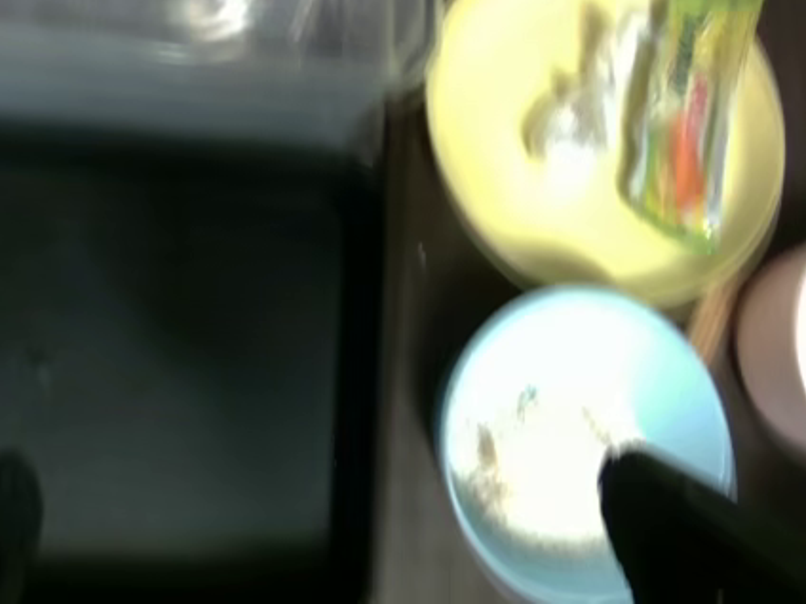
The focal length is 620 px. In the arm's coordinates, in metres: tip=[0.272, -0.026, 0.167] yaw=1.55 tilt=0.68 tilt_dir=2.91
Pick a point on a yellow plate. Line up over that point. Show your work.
Yellow plate: pixel (559, 234)
Going straight down, the gripper lands at: (244, 424)
Error right in the picture ~ 0.147 m
Error up in the picture ~ 0.089 m
Picture right, in the arm's axes = (cos(yaw), sin(yaw)) = (cos(1.55), sin(1.55)) = (0.021, 1.000)
Picture up, in the arm's axes = (-sin(yaw), cos(yaw)) = (-1.000, 0.021)
Move = error right * picture right + error up * picture up = 0.147 * (0.021, 1.000) + 0.089 * (-1.000, 0.021) = (-0.086, 0.149) m
Goal = tip + move = (0.272, -0.026) + (-0.086, 0.149) = (0.186, 0.123) m
Length of the move = sqrt((-0.086)**2 + 0.149**2) = 0.172 m
Lined up already (within 0.02 m)? 0.172 >= 0.02, so no
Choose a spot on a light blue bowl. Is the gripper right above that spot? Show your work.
Light blue bowl: pixel (571, 337)
Going straight down, the gripper lands at: (244, 424)
Error right in the picture ~ 0.137 m
Error up in the picture ~ 0.038 m
Picture right, in the arm's axes = (cos(yaw), sin(yaw)) = (cos(1.55), sin(1.55)) = (0.021, 1.000)
Picture up, in the arm's axes = (-sin(yaw), cos(yaw)) = (-1.000, 0.021)
Move = error right * picture right + error up * picture up = 0.137 * (0.021, 1.000) + 0.038 * (-1.000, 0.021) = (-0.035, 0.138) m
Goal = tip + move = (0.272, -0.026) + (-0.035, 0.138) = (0.237, 0.112) m
Length of the move = sqrt((-0.035)**2 + 0.138**2) = 0.142 m
Lined up (within 0.02 m)? 0.142 >= 0.02, so no
